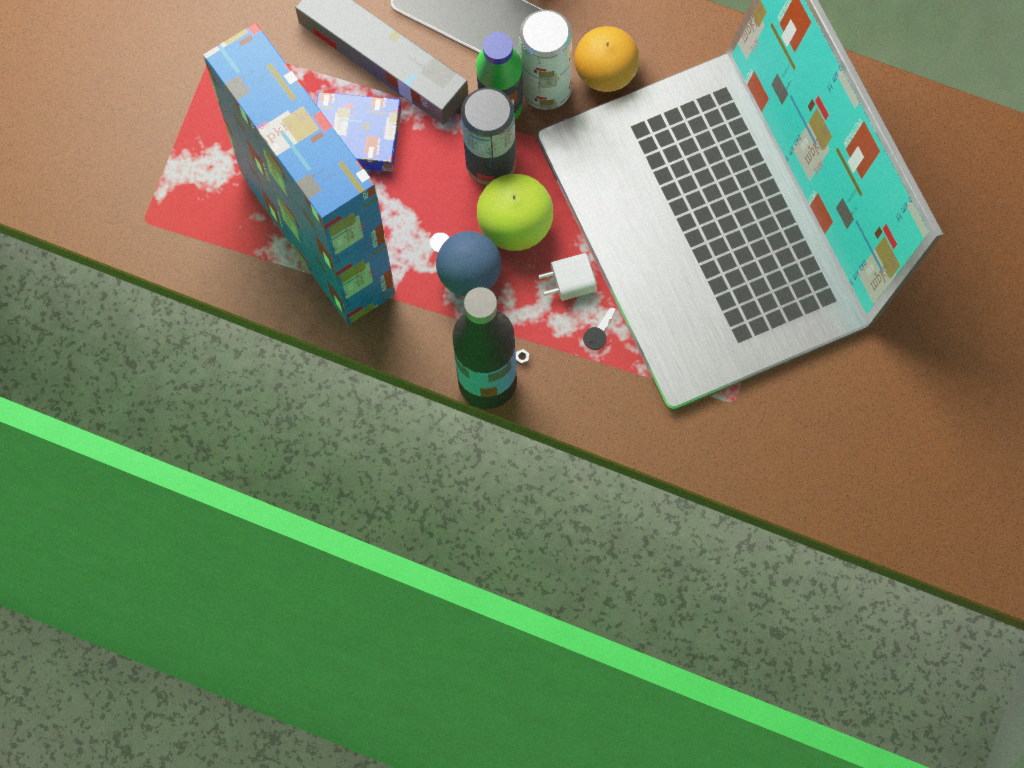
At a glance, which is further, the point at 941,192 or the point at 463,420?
the point at 463,420

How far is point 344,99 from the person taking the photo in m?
2.495

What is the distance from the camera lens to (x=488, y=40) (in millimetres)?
2389

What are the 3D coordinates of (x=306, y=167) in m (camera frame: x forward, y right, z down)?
(2.186, -0.189, -0.199)

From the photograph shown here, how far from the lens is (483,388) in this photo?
2.349m

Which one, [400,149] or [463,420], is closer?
[400,149]

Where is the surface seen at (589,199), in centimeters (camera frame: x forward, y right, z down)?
(246.9, 8.0, -19.1)

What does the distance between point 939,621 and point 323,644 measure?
107.2cm

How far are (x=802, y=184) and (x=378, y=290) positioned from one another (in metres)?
0.450

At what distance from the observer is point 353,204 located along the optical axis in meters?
2.187

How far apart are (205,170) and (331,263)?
11.14 inches

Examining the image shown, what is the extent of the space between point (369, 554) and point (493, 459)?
50.40 inches

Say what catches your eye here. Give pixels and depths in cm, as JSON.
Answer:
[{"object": "box", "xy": [302, 172], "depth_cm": 218.4}, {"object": "plug", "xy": [571, 277], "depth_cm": 243.2}]

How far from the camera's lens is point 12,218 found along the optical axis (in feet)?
8.163

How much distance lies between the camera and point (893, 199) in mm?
2287

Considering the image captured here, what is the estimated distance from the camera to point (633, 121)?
2.496 m

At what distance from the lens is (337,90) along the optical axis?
8.290ft
